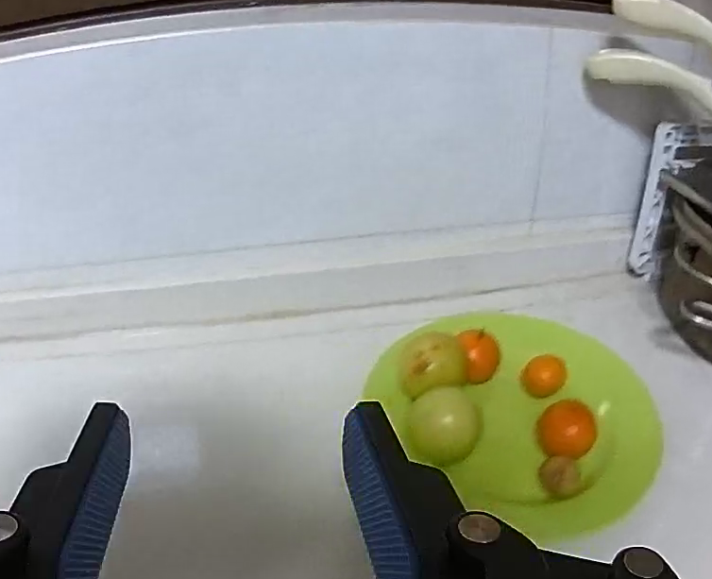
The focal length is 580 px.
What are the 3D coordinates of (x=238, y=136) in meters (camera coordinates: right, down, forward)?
(-0.089, -0.118, 0.433)

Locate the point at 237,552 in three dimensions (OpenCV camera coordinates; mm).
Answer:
(-63, 155, 313)

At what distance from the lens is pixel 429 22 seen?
42.0 centimetres

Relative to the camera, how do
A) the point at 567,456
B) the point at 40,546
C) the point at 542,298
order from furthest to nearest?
the point at 542,298 → the point at 567,456 → the point at 40,546

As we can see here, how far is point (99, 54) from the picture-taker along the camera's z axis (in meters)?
0.37

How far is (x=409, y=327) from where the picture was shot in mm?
507

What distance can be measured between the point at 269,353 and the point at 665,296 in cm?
37.9

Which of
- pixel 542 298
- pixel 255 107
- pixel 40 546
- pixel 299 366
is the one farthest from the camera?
pixel 542 298

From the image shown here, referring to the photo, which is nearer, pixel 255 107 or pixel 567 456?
pixel 567 456

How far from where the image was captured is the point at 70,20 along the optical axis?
406 mm

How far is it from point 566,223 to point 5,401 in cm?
53.4

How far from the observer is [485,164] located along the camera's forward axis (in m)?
0.50

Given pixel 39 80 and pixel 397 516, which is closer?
pixel 397 516

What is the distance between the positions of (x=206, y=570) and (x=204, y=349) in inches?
8.27

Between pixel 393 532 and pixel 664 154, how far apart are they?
1.724 ft

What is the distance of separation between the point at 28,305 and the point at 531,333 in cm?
42.9

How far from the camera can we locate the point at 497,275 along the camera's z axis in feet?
1.79

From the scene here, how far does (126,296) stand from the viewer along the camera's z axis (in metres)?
0.47

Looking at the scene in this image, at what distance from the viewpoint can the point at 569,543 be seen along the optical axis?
1.053ft

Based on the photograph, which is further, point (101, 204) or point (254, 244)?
point (254, 244)

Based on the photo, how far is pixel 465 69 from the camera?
0.45 m

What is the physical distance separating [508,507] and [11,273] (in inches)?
17.13

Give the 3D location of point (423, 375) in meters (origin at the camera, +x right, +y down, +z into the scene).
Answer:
(0.046, 0.057, 0.388)
